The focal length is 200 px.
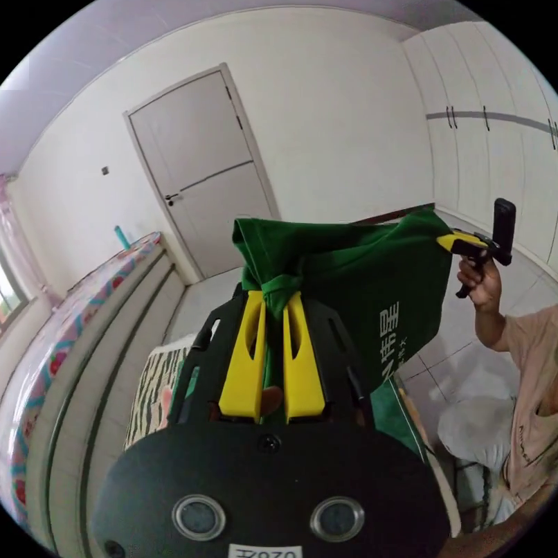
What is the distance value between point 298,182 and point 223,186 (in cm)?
87.9

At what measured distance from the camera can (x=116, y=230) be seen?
6.362ft

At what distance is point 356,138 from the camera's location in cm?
188.2

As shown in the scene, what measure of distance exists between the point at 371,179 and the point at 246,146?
1540 millimetres

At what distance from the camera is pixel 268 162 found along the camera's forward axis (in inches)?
79.03

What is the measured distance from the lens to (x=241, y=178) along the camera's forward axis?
2090 millimetres

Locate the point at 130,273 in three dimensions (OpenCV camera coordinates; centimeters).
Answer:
(-148.3, -7.9, 162.0)

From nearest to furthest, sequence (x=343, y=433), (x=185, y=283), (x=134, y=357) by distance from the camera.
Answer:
(x=343, y=433) < (x=134, y=357) < (x=185, y=283)

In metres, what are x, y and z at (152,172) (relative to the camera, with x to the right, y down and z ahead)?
(-1.511, -1.323, 1.878)

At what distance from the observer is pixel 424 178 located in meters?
2.082

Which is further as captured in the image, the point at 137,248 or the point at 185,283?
the point at 185,283

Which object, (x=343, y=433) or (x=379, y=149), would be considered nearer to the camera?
(x=343, y=433)

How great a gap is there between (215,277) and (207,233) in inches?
24.60

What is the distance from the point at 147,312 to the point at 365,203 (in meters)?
2.847

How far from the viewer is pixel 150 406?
0.602 m

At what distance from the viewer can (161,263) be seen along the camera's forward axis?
7.292 ft

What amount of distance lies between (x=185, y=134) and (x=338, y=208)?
2.040m

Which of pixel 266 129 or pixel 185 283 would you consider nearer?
pixel 266 129

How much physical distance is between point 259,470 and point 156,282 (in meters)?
2.441

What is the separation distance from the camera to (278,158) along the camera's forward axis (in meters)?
1.994

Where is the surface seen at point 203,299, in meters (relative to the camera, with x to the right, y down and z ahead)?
(-0.902, 0.235, 2.227)

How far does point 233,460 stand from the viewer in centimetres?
3.7

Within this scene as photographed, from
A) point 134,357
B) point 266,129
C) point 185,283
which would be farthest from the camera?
point 185,283
